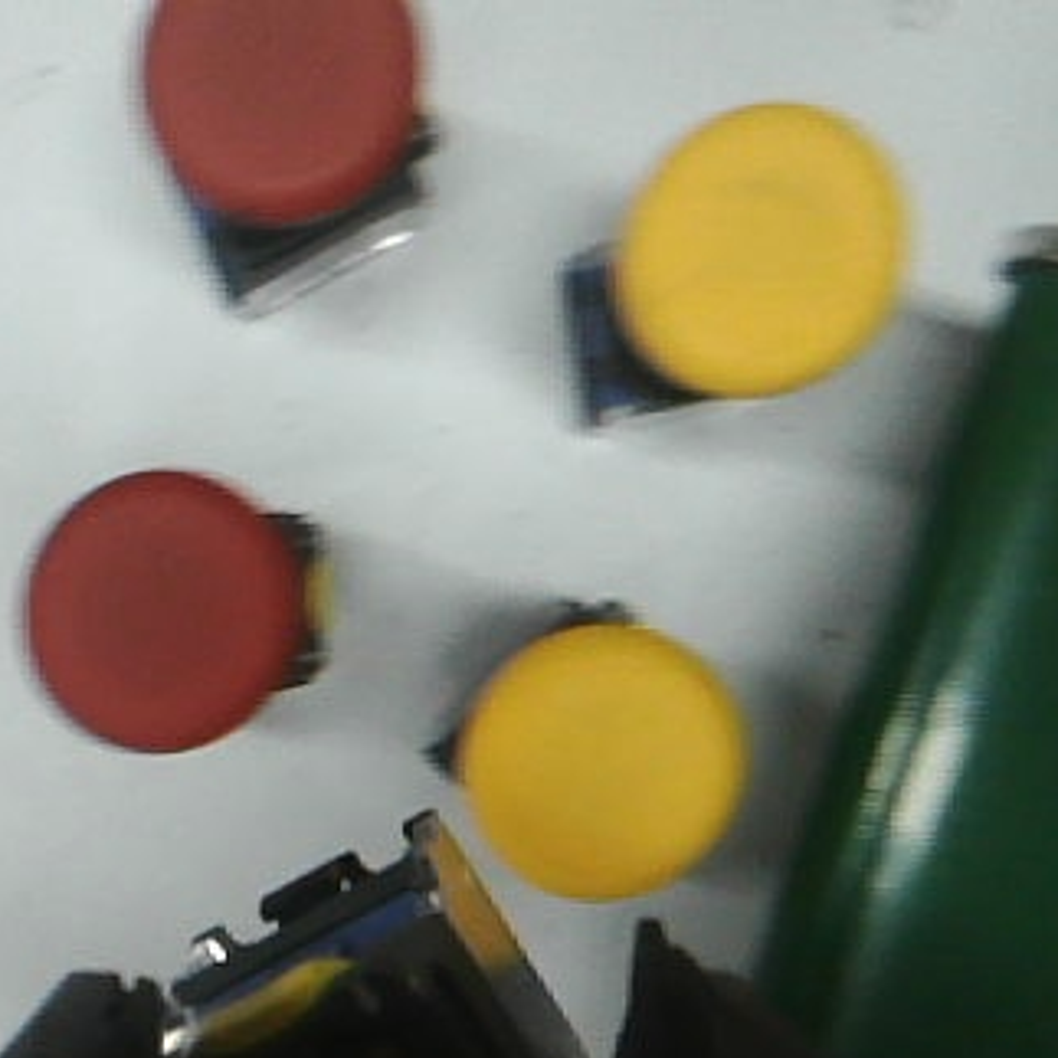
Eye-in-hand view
A curtain drawn sideways across the camera's view hides the red button located at <280, 99> sooner than the yellow button located at <761, 244>. Was it drawn from the right or left? Return JSON.
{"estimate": "left"}
Approaching the yellow button located at <761, 244> to sweep it over to the red button located at <280, 99>: come at it from the right or left, in camera terms? Return JSON.
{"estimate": "right"}
